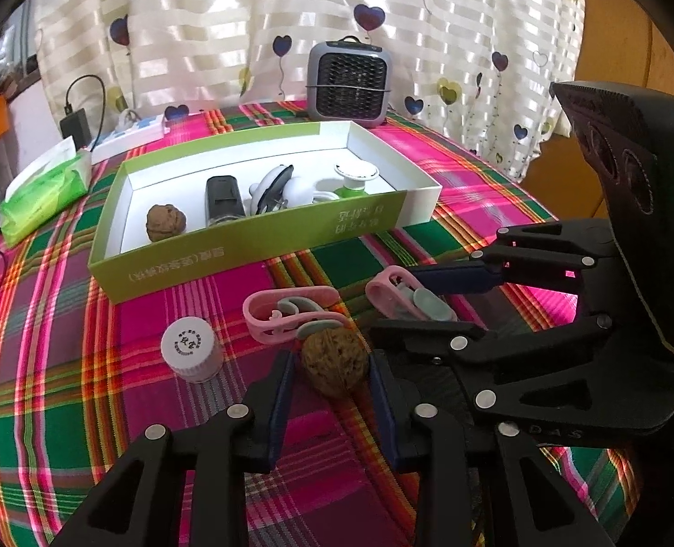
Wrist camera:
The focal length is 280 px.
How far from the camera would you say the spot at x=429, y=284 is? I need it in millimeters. Roughly 148 mm.
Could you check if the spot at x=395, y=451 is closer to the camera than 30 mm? No
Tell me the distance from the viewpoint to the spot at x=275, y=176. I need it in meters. Estimated at 0.16 m.
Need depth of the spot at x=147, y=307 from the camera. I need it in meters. 0.13 m.
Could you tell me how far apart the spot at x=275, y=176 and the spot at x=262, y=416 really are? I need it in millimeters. 139 mm
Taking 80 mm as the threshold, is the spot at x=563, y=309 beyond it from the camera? Yes
